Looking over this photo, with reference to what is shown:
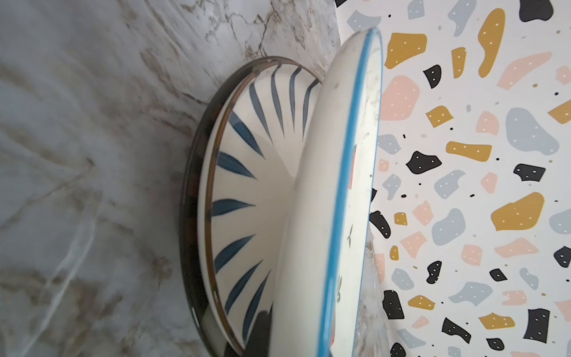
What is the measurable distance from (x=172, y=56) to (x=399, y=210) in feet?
1.285

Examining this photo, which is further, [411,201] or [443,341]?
[443,341]

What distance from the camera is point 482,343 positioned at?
16.90 inches

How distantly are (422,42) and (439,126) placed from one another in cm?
10.6

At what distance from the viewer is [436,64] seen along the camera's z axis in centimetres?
35.0

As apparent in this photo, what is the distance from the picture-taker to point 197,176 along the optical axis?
0.129 metres

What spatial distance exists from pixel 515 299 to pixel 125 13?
535 millimetres

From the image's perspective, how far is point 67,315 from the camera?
0.356 ft

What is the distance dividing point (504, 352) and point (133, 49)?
586mm

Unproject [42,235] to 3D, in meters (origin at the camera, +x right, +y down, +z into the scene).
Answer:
(-0.094, 0.020, 0.103)

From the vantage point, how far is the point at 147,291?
0.135 meters

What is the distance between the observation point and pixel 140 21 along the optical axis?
13.9cm

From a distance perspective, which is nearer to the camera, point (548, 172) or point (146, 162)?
point (146, 162)

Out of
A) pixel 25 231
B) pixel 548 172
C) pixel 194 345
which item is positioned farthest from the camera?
pixel 548 172

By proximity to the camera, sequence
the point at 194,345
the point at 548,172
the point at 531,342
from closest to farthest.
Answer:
1. the point at 194,345
2. the point at 548,172
3. the point at 531,342

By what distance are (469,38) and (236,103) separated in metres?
0.328

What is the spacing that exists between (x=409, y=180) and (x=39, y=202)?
16.52 inches

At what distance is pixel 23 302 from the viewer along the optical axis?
9.8 cm

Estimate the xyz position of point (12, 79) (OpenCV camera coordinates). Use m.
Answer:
(-0.101, -0.034, 0.099)

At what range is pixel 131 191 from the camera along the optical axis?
131mm

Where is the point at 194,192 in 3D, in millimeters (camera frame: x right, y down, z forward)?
(-43, 6, 128)

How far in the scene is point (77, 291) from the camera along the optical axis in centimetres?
11.1

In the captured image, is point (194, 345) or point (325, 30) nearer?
point (194, 345)
